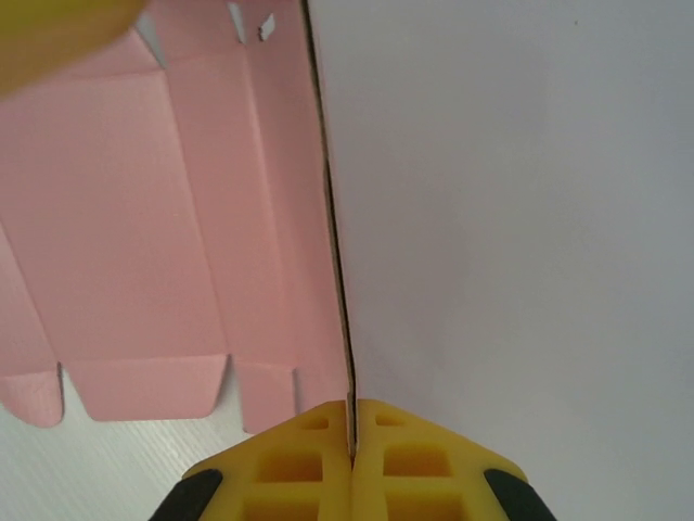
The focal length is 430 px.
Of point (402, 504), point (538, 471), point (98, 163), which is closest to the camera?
point (402, 504)

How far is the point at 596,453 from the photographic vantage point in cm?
24.0

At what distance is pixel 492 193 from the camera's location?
0.24 m

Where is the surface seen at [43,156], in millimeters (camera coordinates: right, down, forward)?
(-148, -50, 203)

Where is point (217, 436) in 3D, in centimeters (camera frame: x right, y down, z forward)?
(-7.3, 9.8, 23.4)

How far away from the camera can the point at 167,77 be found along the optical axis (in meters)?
0.20

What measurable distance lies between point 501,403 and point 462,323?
5.0 cm

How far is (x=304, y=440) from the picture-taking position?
75 millimetres

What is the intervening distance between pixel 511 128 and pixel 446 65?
53 millimetres

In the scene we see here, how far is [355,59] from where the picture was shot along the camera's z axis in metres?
0.25

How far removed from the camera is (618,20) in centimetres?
25.3

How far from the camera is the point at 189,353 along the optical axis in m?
0.22

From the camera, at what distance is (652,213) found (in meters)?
0.25

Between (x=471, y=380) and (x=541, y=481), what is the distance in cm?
7.0

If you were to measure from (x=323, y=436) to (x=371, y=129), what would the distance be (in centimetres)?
20.3

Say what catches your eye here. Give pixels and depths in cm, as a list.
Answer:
- box (119, 250): 21.1 cm

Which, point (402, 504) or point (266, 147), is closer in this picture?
point (402, 504)

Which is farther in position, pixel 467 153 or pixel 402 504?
pixel 467 153
